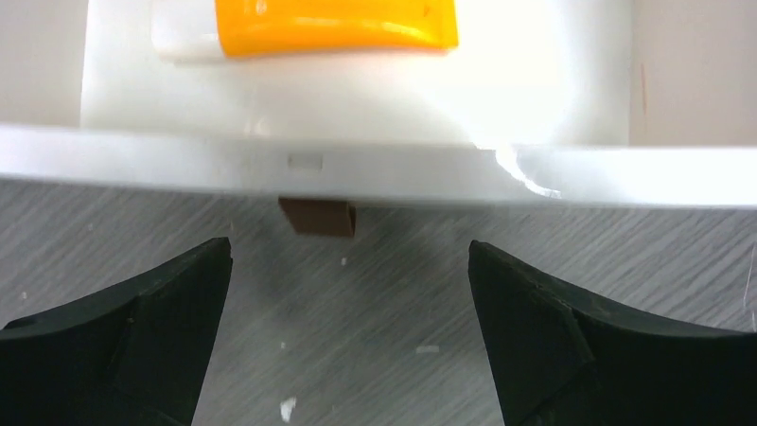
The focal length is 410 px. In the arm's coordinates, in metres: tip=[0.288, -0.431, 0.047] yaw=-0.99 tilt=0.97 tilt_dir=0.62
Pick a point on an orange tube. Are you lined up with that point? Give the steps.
Orange tube: at (287, 11)
Going straight down, the gripper lands at: (353, 249)
Error right in the picture ≈ -0.022 m
Error up in the picture ≈ 0.087 m
Picture right, in the arm's axes = (cos(yaw), sin(yaw)) = (cos(-0.99), sin(-0.99)) = (0.549, -0.836)
Picture up, in the arm's axes = (-sin(yaw), cos(yaw)) = (0.836, 0.549)
Move = error right · picture right + error up · picture up = -0.022 · (0.549, -0.836) + 0.087 · (0.836, 0.549) = (0.061, 0.066) m
Target = tip + move = (0.288, -0.431) + (0.061, 0.066) = (0.349, -0.365) m
Distance to move = √(0.061² + 0.066²) = 0.090 m
Lined up (within 0.02 m)? 0.090 ≥ 0.02, so no
